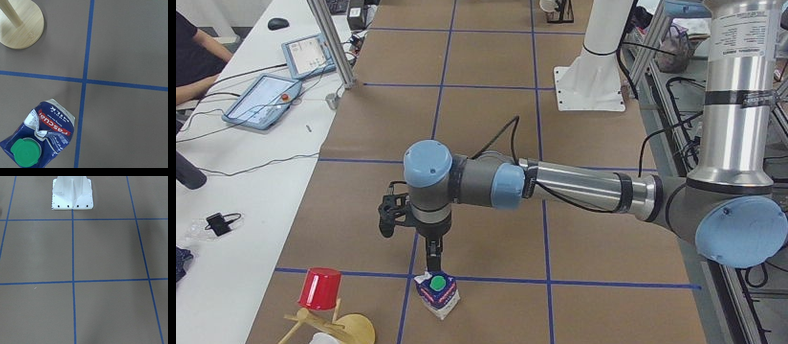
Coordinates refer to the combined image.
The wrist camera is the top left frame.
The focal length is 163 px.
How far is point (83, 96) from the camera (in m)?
0.387
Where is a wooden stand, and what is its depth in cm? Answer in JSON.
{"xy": [19, 24], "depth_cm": 38.4}
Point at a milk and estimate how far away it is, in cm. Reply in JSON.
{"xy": [39, 138], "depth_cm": 20.1}
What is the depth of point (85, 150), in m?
0.380
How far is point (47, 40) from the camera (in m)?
0.401
